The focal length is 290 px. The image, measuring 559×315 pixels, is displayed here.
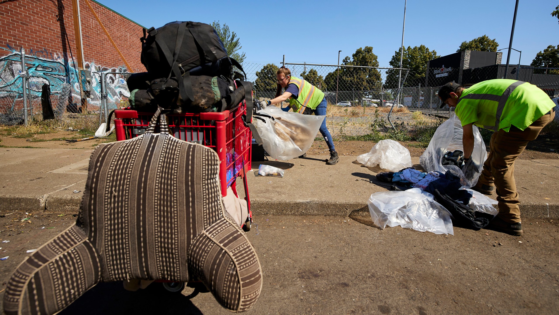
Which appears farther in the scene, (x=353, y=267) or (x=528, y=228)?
(x=528, y=228)

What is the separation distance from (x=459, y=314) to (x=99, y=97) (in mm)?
16385

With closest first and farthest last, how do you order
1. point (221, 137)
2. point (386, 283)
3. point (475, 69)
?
point (221, 137) → point (386, 283) → point (475, 69)

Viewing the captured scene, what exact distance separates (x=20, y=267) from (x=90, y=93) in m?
14.6

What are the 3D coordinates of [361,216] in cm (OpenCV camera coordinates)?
(93, 67, 329)

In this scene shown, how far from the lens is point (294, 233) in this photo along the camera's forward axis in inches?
115

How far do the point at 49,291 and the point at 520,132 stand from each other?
3.85 meters

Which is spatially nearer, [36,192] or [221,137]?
[221,137]

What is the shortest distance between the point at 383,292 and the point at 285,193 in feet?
5.69

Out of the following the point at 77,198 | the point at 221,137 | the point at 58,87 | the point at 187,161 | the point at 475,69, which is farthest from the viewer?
the point at 475,69

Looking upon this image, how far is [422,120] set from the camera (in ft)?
34.4

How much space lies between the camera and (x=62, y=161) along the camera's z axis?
4.94 meters

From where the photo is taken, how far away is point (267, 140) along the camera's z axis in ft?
14.3

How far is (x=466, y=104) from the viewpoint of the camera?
331cm

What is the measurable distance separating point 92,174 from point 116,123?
1.97 feet

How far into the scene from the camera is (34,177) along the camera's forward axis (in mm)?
4059

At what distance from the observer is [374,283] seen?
84.0 inches

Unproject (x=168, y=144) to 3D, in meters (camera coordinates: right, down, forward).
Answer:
(-0.53, -0.06, 1.38)

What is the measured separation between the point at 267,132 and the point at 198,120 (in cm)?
256

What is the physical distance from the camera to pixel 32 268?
110cm

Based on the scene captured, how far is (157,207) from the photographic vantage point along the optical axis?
1251 millimetres

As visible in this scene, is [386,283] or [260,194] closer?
[386,283]

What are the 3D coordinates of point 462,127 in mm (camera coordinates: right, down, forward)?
(2526, -418, 4012)
